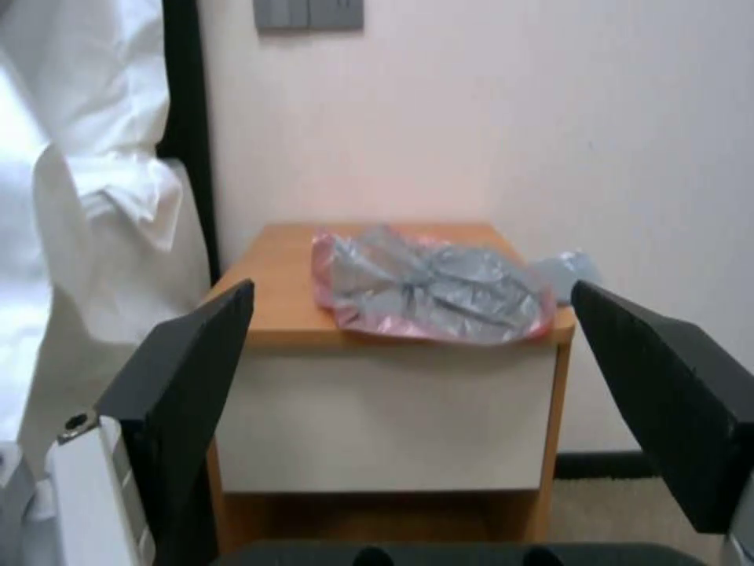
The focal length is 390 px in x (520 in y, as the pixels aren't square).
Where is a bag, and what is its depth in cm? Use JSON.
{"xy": [433, 290], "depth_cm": 38.8}
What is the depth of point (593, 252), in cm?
71.7
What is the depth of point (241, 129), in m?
0.65
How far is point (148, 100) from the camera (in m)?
0.49
